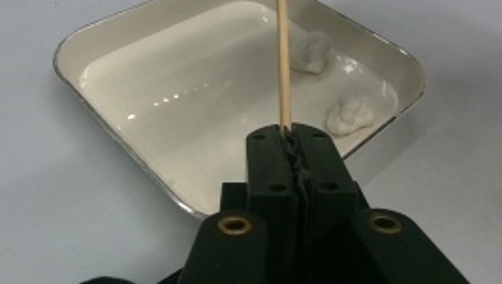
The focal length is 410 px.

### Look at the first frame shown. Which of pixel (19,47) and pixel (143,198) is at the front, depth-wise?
Pixel (143,198)

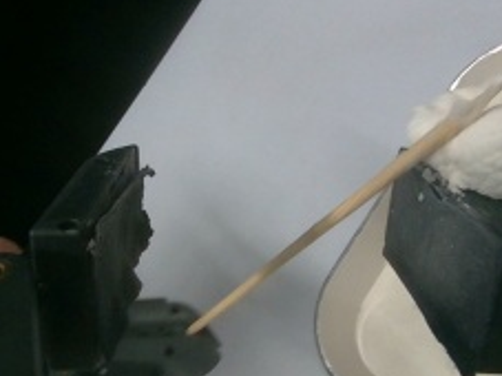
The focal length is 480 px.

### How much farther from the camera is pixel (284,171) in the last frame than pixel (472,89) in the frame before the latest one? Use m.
0.04 metres

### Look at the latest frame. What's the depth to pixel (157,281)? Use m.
0.31 metres

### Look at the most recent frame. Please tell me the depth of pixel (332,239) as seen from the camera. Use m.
0.23 metres

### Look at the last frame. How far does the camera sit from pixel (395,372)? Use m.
0.18 metres

